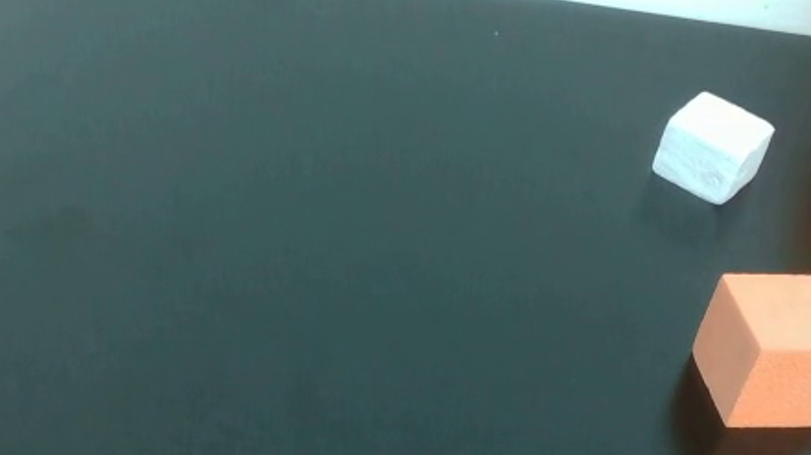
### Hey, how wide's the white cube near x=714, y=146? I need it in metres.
~0.044m.

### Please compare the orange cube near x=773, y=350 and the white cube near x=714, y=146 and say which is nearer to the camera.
The orange cube.

